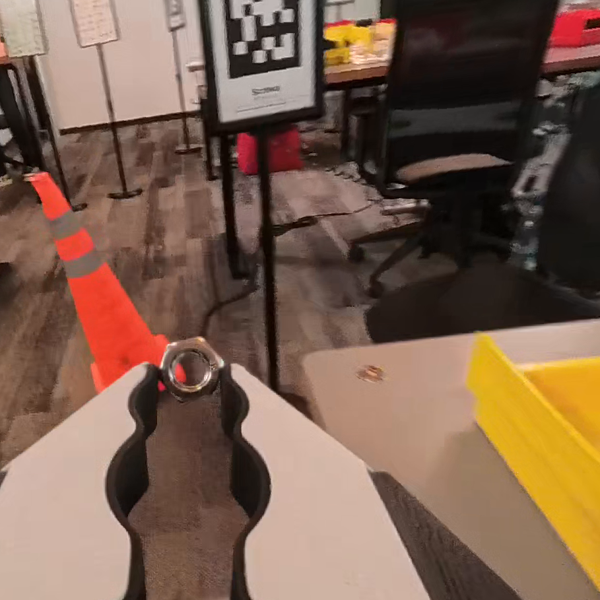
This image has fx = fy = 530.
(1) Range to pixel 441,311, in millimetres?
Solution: It's about 1207 mm away.
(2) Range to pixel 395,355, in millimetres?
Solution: It's about 701 mm away.
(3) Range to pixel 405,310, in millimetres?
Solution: It's about 1234 mm away.
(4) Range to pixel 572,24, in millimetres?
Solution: It's about 2663 mm away.
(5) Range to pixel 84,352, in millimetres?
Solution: It's about 1960 mm away.
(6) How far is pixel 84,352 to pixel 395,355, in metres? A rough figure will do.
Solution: They're about 1.58 m apart.
